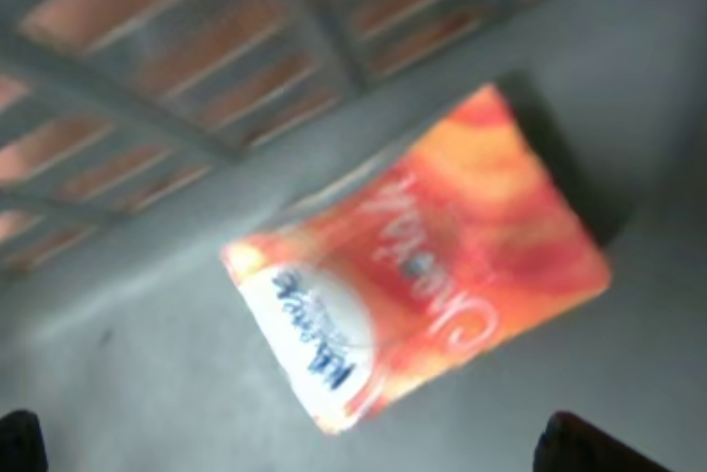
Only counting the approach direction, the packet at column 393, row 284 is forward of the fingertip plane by 4 cm.
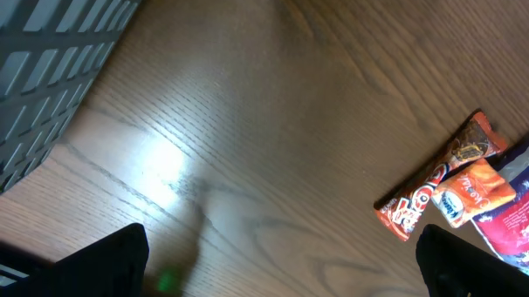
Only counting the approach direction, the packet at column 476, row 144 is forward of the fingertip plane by 22 cm.
